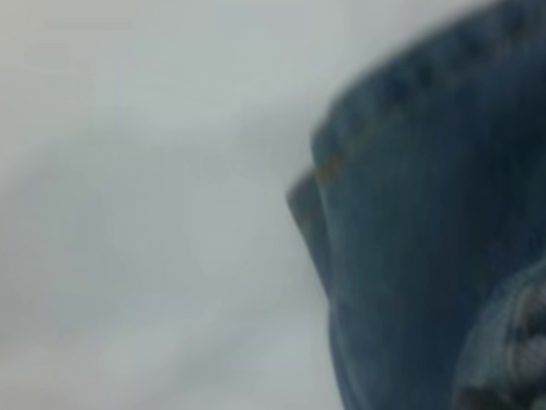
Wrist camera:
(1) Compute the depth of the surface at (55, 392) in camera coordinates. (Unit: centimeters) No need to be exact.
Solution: I'd estimate 31 cm.
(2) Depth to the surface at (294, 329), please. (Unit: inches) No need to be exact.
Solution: It's about 11 in away.
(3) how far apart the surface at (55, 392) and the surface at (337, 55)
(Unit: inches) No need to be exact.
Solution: Straight line: 6 in.
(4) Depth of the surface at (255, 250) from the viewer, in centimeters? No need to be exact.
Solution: I'd say 29 cm.
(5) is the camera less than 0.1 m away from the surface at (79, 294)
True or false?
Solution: False.
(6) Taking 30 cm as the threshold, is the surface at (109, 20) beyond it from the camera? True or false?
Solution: True.
